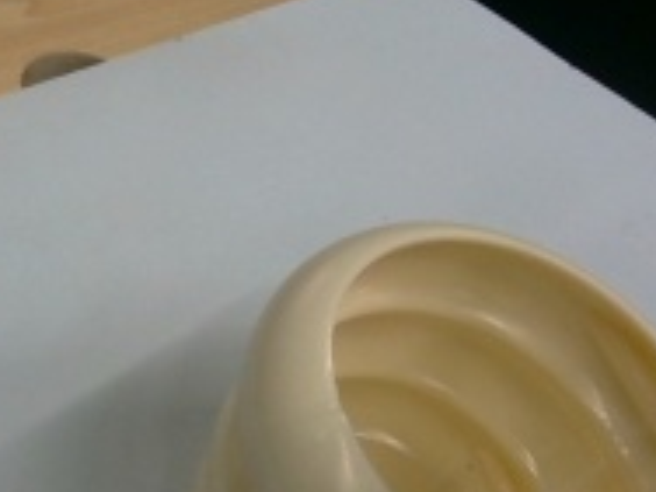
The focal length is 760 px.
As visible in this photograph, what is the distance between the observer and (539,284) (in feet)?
0.600

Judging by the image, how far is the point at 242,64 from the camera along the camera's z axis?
1.195 feet

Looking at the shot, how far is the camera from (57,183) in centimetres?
27.6

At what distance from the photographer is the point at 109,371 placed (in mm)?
233

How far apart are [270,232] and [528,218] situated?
0.410 ft

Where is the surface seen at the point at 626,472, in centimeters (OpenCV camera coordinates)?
(6.8, 5.2, 18.4)

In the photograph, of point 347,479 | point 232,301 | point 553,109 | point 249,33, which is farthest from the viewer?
point 553,109

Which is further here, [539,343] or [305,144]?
[305,144]

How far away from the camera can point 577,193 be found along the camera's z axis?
375mm

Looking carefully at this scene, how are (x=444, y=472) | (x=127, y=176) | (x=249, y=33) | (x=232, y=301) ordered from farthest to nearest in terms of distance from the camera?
(x=249, y=33), (x=127, y=176), (x=232, y=301), (x=444, y=472)

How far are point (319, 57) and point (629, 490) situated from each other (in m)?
0.265

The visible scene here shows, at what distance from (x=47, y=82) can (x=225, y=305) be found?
5.24 inches

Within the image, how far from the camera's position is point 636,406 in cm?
18.3

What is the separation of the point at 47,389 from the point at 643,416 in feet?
0.528

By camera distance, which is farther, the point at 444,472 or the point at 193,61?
the point at 193,61

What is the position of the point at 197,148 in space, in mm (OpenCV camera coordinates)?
(-56, -41, 313)

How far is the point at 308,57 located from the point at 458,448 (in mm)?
230

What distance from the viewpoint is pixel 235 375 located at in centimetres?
24.7

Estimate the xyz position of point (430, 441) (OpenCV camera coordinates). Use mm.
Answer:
(29, 56, 224)

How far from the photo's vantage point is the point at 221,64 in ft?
1.177

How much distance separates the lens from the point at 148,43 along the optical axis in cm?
38.4

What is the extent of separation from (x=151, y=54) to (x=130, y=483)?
0.210 metres

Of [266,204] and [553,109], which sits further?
[553,109]
